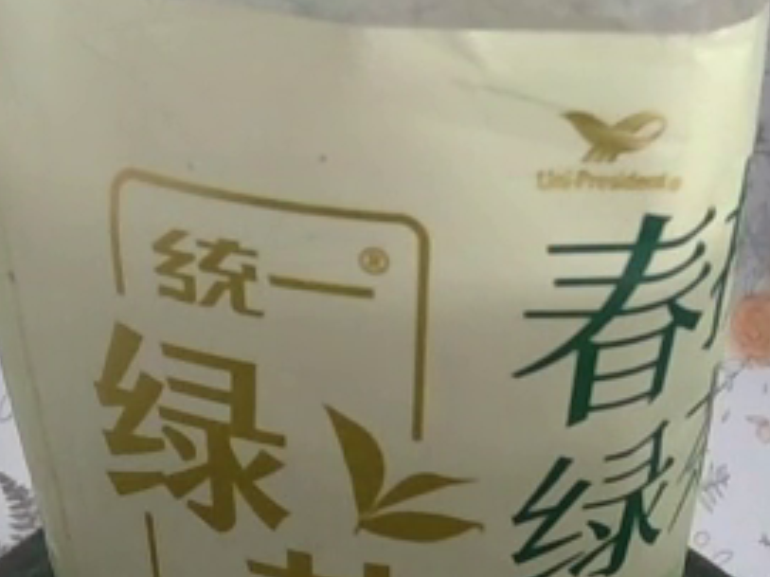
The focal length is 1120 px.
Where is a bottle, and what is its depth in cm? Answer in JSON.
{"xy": [339, 18], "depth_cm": 6.2}
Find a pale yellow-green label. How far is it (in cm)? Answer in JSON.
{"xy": [356, 308], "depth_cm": 6.8}
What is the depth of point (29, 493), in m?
0.343
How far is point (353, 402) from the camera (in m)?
0.071
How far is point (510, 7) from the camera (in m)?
0.061
